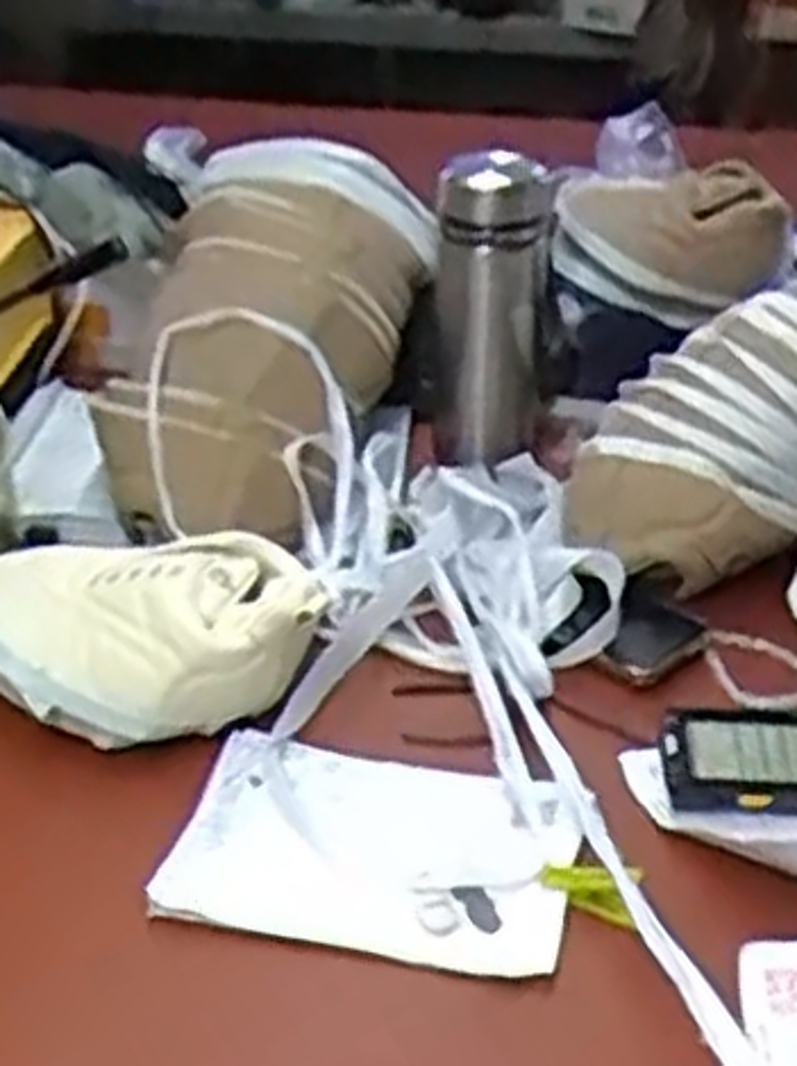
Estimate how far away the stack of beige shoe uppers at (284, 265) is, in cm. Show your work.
Endpoints: (352, 146), (161, 538)
Physical span ≈ 30.9 cm
Span in the image = sqrt((352 - 161)^2 + (538 - 146)^2) = 436 px
Focal length ≈ 1490 px
Depth = focal length * physical span / span in the image = 1490 * 30.9 / 436 = 105.6 cm
